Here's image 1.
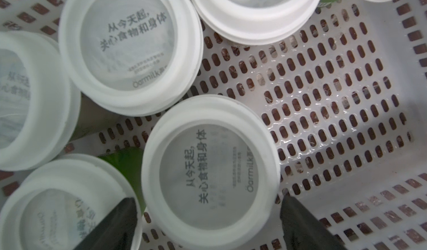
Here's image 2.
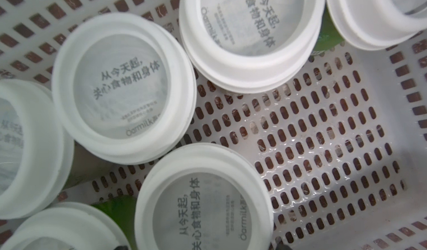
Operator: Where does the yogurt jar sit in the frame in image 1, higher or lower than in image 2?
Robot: higher
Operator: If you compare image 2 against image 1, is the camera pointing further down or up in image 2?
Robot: up
